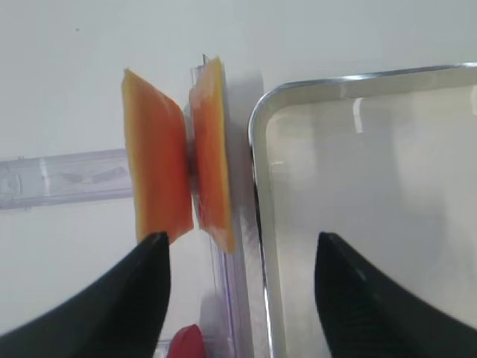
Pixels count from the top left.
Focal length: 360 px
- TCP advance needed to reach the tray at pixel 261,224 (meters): 0.115
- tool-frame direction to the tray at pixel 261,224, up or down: down
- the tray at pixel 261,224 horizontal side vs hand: right
